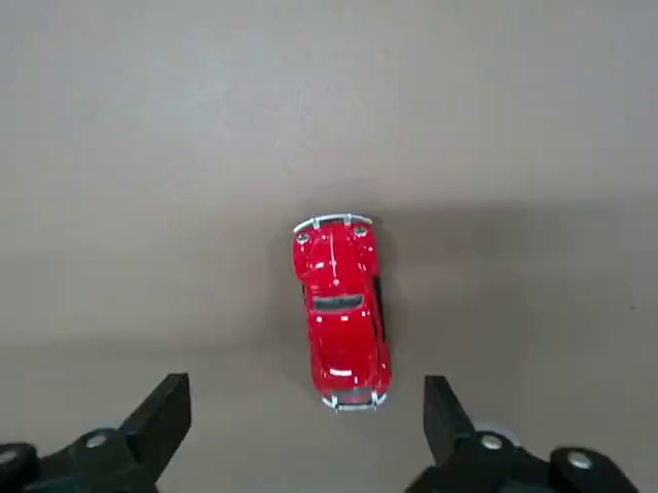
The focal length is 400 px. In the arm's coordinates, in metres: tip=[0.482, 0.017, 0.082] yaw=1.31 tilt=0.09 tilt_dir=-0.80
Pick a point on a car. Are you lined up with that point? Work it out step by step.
Car: at (340, 310)
Going straight down, the gripper lands at: (320, 332)
Error right in the image ~ 0.010 m
Error up in the image ~ 0.012 m
Image right, in the arm's axes = (cos(yaw), sin(yaw)) = (cos(1.31), sin(1.31)) = (0.258, 0.966)
Image up, in the arm's axes = (-sin(yaw), cos(yaw)) = (-0.966, 0.258)
Move = error right * image right + error up * image up = 0.010 * (0.258, 0.966) + 0.012 * (-0.966, 0.258) = (-0.009, 0.013) m
Goal = tip + move = (0.482, 0.017) + (-0.009, 0.013) = (0.473, 0.030) m
Distance to move = sqrt((-0.009)**2 + 0.013**2) = 0.016 m
Lined up (within 0.02 m)? 0.016 < 0.02, so yes
